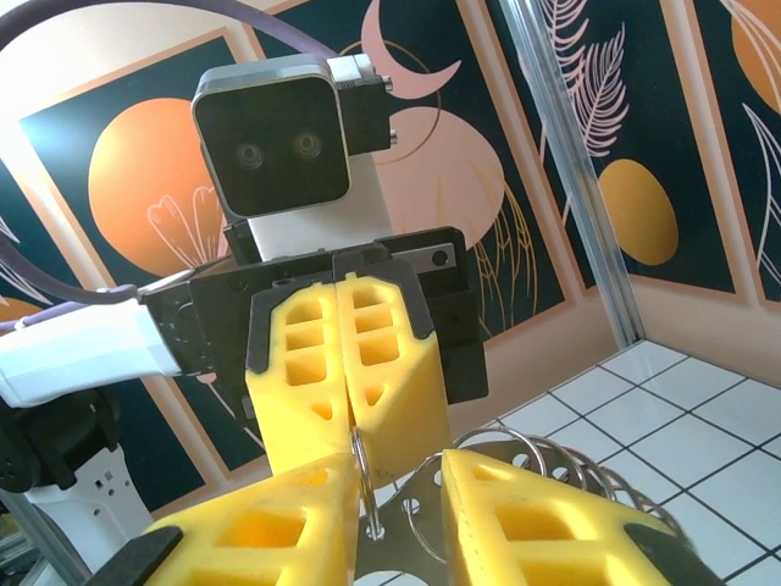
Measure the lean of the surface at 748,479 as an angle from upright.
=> around 90°
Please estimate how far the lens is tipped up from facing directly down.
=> around 77°
